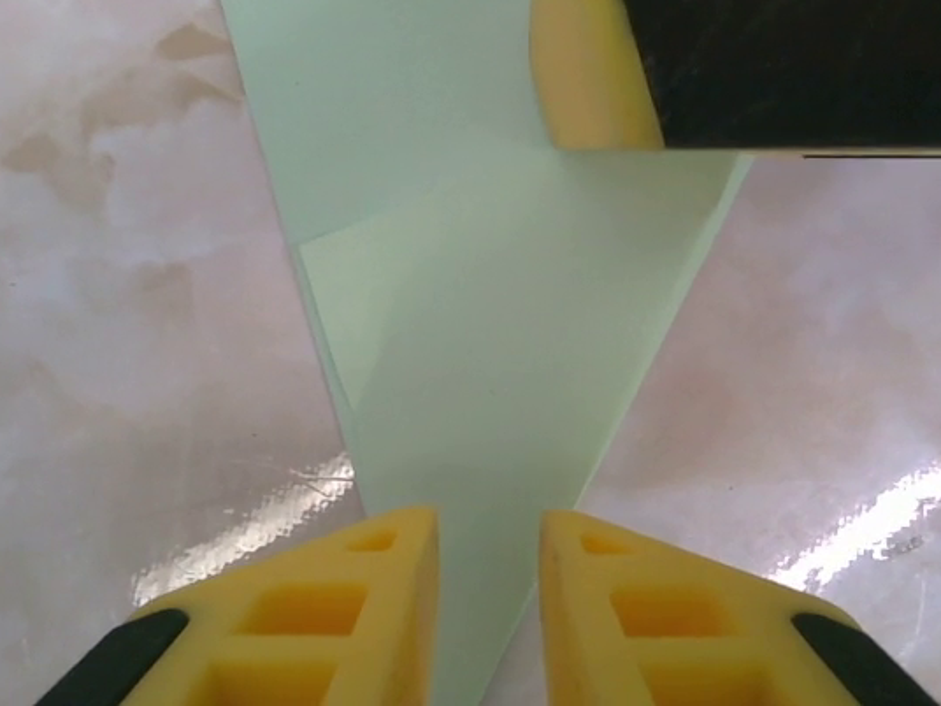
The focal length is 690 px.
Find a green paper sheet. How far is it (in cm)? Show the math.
Location: (494, 276)
Opposite edges: (304, 291), (744, 165)
Apparent size = √((744 - 304)² + (291 - 165)²) = 458 px
Real size ≈ 8.8 cm
Depth = focal length · real size / apparent size = 690 · 8.8 / 458 = 13.3 cm
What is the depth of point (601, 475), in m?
0.126
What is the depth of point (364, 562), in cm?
7.4
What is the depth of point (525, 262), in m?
0.131
